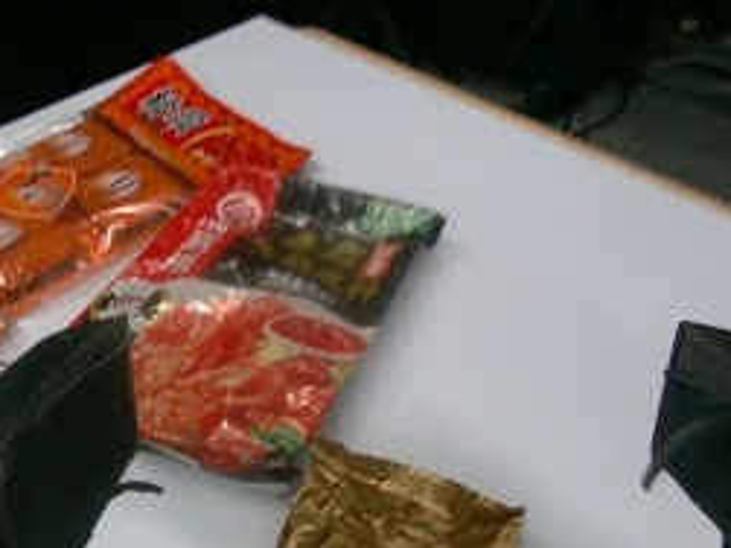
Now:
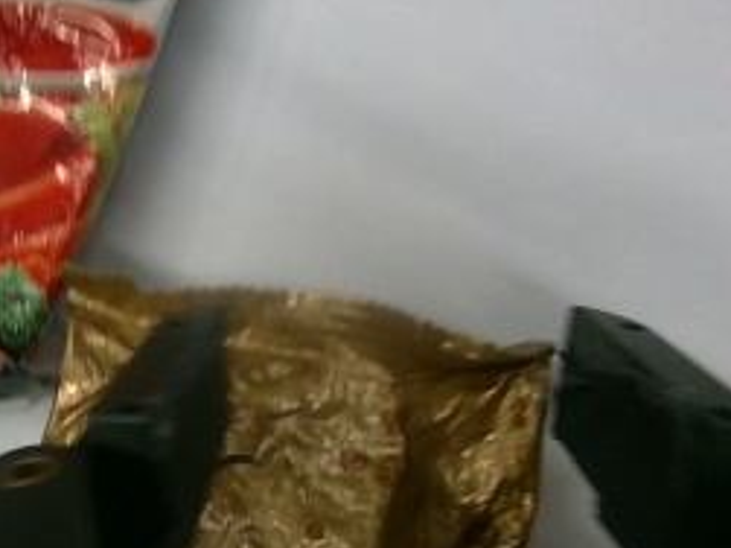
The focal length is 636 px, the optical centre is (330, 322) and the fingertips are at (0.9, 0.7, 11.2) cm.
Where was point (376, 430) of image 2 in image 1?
[440, 537]
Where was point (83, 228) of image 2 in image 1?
[319, 420]
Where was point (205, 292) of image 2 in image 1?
[373, 459]
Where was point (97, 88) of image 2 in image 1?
[341, 362]
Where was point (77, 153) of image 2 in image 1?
[329, 386]
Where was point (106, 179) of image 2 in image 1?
[336, 401]
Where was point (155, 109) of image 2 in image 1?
[355, 377]
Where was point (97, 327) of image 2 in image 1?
[322, 464]
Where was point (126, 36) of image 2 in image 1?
[354, 342]
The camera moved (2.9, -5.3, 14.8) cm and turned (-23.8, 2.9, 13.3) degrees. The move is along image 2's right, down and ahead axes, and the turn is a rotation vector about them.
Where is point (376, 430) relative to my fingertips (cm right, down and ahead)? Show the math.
Match in image 1: (440, 537)
Lens distortion: small
With the camera's turn undone = (440, 537) rotated by (23.8, -2.9, -13.3) degrees = (417, 241)
Parallax in y = 241 - 430 = -189 px
Pixels from centre = 241 - 322 = -81 px
Depth = (focal length * move down - pixels from centre * move ahead) / parallax = (636 * (-5.3) - (-81) * 14.8) / (-189) = (-3370.8 - (-1198.8)) / (-189) = -2172 / (-189) = 11.5 cm
Right of the camera = (x - centre x) * depth / focal length = (376 - 330) * 11.5 / 636 = 0.8 cm
Down from the camera = (y - centre y) * depth / focal length = (430 - 322) * 11.5 / 636 = 2.0 cm
From the fingertips = (right, down, depth) - fingertips = (0.8, 2.0, 11.5) - (0.9, 0.7, 11.2) = (-0.1, 1.3, 0.3) cm
Between the fingers? maybe
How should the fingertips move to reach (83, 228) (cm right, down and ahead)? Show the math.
Match in image 1: (319, 420)
Lens distortion: small
With the camera's turn undone = (319, 420) rotated by (23.8, -2.9, -13.3) degrees = (278, 157)
Parallax in x = 278 - 83 = 195 px
Pixels from centre = 278 - 330 = -52 px
Depth = (focal length * move right - pixels from centre * move ahead) / parallax = (636 * 2.9 - (-52) * 14.8) / 195 = (1844.4 - (-769.6)) / 195 = 2614 / 195 = 13.4 cm
Right of the camera = (x - centre x) * depth / focal length = (83 - 330) * 13.4 / 636 = -5.2 cm
Down from the camera = (y - centre y) * depth / focal length = (228 - 322) * 13.4 / 636 = -2.0 cm
From the fingertips = (right, down, depth) - fingertips = (-5.2, -2.0, 13.4) - (0.9, 0.7, 11.2) = (-6.1, -2.7, 2.2) cm
Between the fingers? no
